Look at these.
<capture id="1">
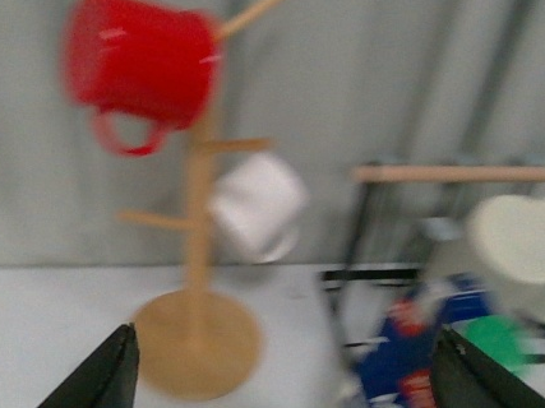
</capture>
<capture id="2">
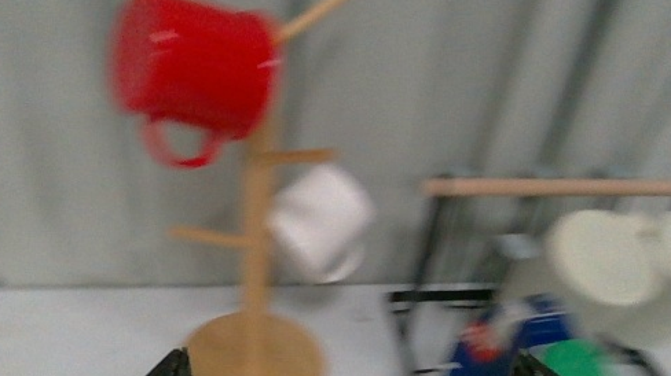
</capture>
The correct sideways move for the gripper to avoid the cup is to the right.
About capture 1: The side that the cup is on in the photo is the left.
